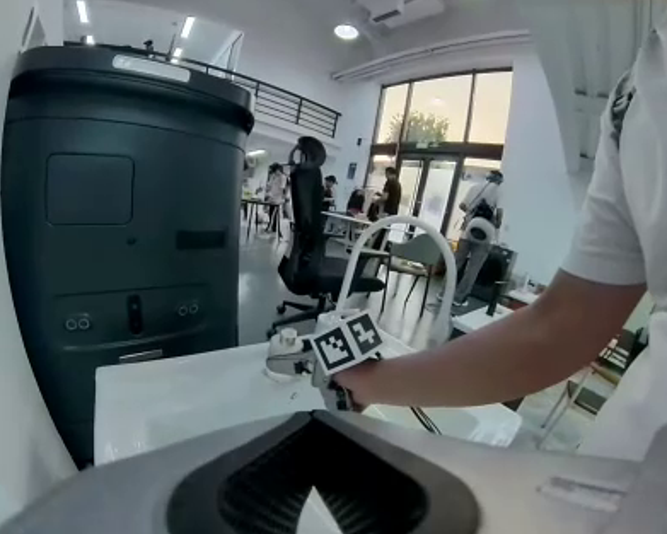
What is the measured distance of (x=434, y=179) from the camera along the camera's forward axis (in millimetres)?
5334

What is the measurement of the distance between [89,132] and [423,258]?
234.0 centimetres

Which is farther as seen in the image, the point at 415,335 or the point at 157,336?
the point at 415,335

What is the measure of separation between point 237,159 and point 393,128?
252.87 inches

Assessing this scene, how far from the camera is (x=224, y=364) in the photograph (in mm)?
445

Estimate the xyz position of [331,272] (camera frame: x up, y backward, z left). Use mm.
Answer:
(-28, -1437, 8)

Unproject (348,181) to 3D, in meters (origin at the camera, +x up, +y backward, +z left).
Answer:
(2.172, -6.470, -0.412)

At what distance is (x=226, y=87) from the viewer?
0.420 metres

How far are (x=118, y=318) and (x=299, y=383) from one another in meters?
0.399

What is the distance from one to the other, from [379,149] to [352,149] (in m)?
0.697

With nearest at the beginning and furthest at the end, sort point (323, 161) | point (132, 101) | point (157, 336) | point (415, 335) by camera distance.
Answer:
point (132, 101) < point (157, 336) < point (323, 161) < point (415, 335)

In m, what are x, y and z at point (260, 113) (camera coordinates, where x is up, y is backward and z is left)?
(3.352, -5.023, 1.495)

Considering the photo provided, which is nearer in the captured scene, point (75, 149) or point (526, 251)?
point (75, 149)

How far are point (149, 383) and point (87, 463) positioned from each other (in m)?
0.429

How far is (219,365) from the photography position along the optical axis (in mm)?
437

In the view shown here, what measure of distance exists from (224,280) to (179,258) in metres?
0.132

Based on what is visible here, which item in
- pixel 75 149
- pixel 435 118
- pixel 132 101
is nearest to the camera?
pixel 75 149

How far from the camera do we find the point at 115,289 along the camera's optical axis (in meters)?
0.392

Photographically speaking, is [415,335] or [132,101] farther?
[415,335]

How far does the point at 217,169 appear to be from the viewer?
50.6cm

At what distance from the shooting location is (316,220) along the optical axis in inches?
50.65

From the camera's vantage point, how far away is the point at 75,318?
34.1cm

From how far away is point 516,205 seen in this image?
3.871 metres
